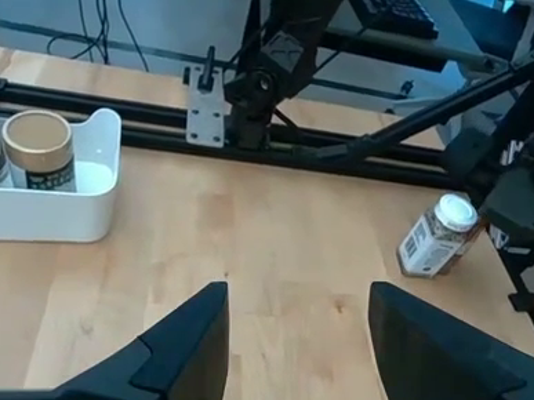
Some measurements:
Q: To center the gripper on the white tray seen at [4, 208], go left or right? Format: JSON
A: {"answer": "left"}
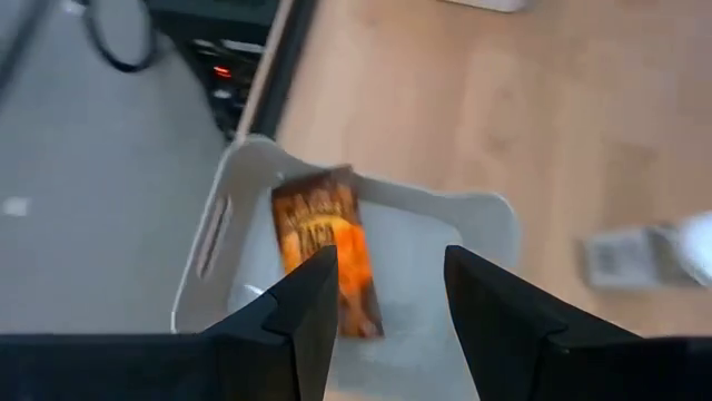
Q: To center the gripper on the flat orange-and-brown spice packet seen at [350, 247], go left or right? Format: JSON
A: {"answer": "left"}
